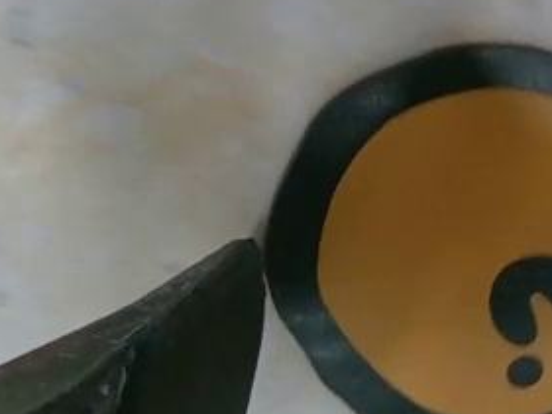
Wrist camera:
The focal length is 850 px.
Give me the depth of the spot at pixel (421, 85). A rough figure will do. -> Roughly 6 in
Please tell me the depth of the spot at pixel (213, 159) as seen from the camera. A rough figure will do. -> Roughly 6 in
The spot at pixel (391, 340) is how far from the spot at pixel (421, 85)? A rough figure will do. -> Roughly 2 in
Report the point-to-point distance between the spot at pixel (165, 59) and the spot at pixel (279, 183). A rough figure will do. -> Roughly 1 in
